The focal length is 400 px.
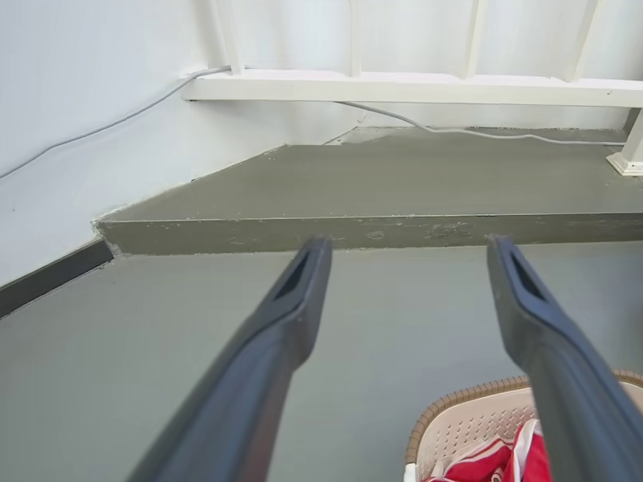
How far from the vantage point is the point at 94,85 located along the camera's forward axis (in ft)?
1.888

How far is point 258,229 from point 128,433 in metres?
0.325

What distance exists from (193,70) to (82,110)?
0.165 m

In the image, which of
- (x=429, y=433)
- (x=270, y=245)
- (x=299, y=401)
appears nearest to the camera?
(x=429, y=433)

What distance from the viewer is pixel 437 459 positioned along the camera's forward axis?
384 millimetres

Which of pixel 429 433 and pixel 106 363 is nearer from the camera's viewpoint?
pixel 429 433

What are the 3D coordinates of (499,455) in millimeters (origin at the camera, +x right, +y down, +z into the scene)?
(185, 226, 389)

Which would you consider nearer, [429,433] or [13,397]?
[429,433]

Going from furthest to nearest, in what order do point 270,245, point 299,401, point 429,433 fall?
point 270,245
point 299,401
point 429,433

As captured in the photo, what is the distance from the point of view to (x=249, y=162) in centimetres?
80.0

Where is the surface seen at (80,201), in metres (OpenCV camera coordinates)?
(-0.353, -0.060, 0.648)

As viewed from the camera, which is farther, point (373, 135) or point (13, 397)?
point (373, 135)

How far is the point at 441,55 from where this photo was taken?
819 millimetres

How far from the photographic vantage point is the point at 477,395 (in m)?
0.356

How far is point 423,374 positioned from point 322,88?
470 mm

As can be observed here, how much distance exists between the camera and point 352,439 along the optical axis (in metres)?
0.473

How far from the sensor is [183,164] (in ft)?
2.392

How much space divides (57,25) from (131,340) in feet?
1.359

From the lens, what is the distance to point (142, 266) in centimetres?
70.8

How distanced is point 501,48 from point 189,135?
26.17 inches

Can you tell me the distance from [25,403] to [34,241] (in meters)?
0.223

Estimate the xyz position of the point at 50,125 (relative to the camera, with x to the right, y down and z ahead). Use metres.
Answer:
(-0.351, -0.152, 0.568)

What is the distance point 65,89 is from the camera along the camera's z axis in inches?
21.93
